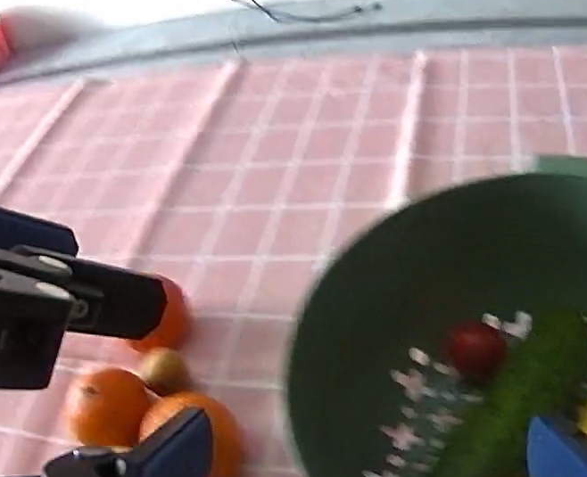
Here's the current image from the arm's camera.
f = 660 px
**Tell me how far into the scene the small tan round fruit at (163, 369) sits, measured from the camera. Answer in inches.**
12.9 in.

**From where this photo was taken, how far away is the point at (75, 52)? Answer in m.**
1.825 m.

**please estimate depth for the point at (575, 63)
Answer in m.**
0.491 m.

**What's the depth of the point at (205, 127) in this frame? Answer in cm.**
53.1 cm.

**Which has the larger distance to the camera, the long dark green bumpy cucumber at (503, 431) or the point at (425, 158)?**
The point at (425, 158).

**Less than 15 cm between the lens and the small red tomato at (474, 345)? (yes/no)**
No.

